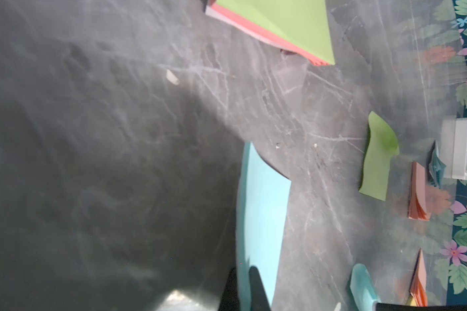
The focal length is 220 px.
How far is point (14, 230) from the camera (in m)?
0.062
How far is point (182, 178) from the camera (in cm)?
9.4
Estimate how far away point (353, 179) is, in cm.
19.8
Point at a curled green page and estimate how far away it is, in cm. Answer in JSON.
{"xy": [377, 158], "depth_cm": 23.1}
